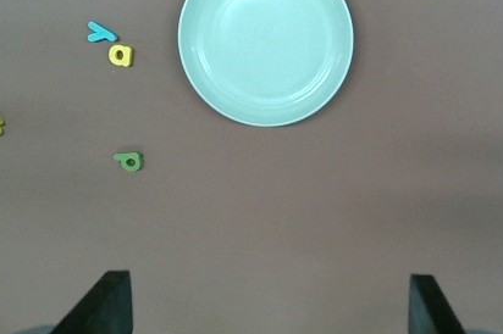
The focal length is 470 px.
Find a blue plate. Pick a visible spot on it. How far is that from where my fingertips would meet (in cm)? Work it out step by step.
Where the fingertips would meet: at (274, 284), depth ≈ 16.4 cm
Blue plate: at (266, 34), depth ≈ 55.4 cm
Ahead = object depth - fingertip depth = 55.4 - 16.4 = 39.0 cm
Right of the fingertips ≈ -3.5 cm
Down from the fingertips ≈ -15.1 cm
Straight-line distance = √(ahead² + right² + down²) = √(39.0² + (-3.5)² + (-15.1)²) = 42.0 cm
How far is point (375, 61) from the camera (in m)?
0.563
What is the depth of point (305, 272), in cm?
62.2
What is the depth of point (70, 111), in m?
0.583
